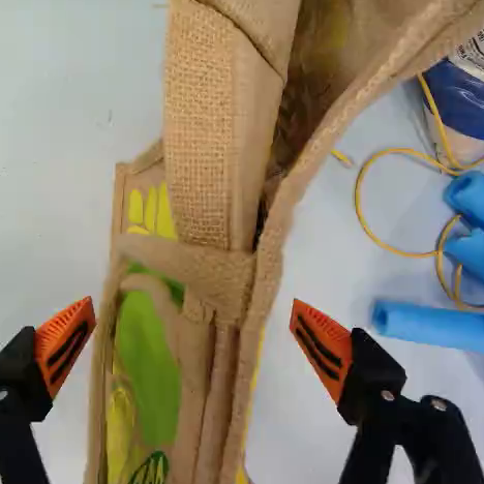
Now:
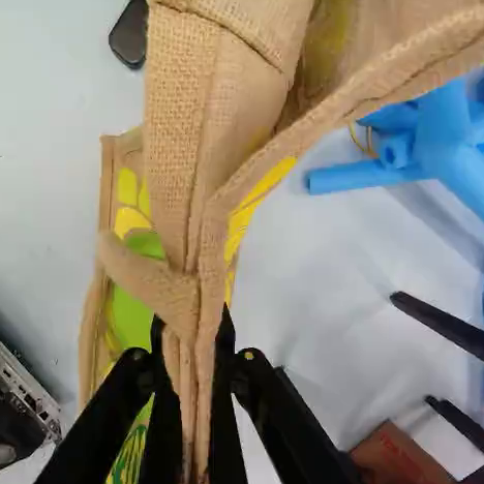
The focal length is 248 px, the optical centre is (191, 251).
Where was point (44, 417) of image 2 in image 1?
out of view
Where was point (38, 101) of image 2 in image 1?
[47, 99]
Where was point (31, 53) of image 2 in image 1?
[63, 39]
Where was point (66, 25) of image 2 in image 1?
[123, 24]
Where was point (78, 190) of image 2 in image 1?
[54, 232]
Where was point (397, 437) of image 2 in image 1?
out of view
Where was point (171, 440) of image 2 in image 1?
on the gripper
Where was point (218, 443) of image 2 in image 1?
on the gripper
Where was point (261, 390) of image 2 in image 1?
on the gripper
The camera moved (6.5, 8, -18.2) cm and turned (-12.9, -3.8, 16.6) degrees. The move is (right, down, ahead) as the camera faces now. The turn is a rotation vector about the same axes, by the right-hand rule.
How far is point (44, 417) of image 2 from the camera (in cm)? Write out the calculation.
Match in image 1: out of view, so can't triangulate
Depth ≈ 55.4 cm
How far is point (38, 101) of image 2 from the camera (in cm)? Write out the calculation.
Match in image 1: (47, 99)
Lens distortion: small
With the camera's turn undone = (47, 99) rotated by (12.9, 3.8, -16.6) degrees = (-2, 74)
Parallax in x = -2 - 38 = -40 px
Pixels from centre = -2 - 191 = -193 px
Depth = (focal length × move right - pixels from centre × move ahead) / parallax = (248 × 6.5 - (-193) × (-18.2)) / (-40) = (1612 - 3512.6) / (-40) = -1900.6 / (-40) = 47.5 cm
